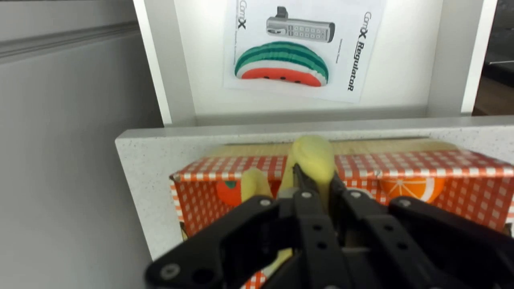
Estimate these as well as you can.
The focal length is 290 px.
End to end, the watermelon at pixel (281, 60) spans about 123 millimeters.
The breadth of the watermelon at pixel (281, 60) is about 55 millimeters.
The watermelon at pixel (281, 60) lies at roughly 394 millimeters from the camera.
